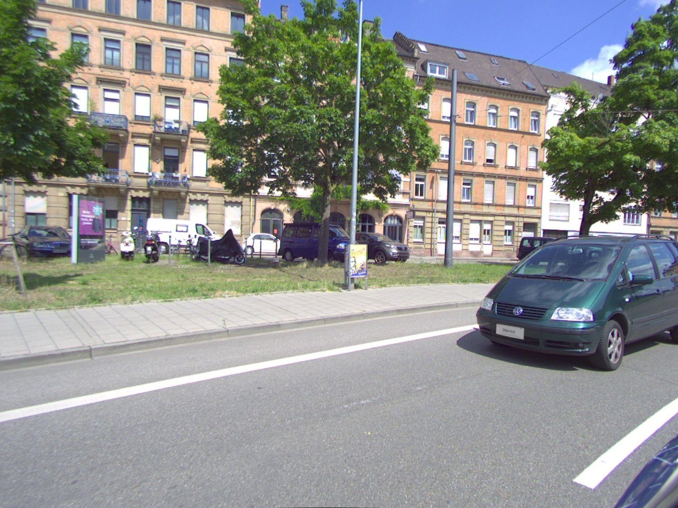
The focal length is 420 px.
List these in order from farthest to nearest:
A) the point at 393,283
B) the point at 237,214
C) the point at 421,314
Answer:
the point at 237,214 → the point at 393,283 → the point at 421,314

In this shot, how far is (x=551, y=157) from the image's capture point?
2029 centimetres

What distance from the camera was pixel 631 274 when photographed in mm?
5811

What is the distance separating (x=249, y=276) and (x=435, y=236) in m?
25.2

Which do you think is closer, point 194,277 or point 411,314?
point 411,314

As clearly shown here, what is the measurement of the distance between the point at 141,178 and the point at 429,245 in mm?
23325

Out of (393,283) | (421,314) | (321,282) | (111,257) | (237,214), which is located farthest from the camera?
(237,214)

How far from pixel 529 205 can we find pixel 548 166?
60.7 ft

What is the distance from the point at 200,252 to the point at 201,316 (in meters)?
9.65

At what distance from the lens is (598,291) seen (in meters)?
5.57

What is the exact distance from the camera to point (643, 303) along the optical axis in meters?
5.85

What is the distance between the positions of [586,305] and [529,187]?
37.8 meters

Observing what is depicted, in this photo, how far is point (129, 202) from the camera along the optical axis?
95.4 feet

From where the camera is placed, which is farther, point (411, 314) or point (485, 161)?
point (485, 161)

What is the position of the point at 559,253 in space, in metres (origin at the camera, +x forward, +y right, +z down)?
(7.54, 3.89, 0.00)

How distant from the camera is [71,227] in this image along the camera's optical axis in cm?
1424

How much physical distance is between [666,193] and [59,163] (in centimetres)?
3052

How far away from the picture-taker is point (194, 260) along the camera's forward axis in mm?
16943

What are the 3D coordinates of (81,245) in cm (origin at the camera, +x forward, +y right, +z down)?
(1454, -904, -29)

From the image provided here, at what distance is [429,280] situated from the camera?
14.7 metres

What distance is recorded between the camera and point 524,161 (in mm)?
39181

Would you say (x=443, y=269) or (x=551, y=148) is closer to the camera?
(x=443, y=269)

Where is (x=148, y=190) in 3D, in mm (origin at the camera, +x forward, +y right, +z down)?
(29354, -13527, -4318)
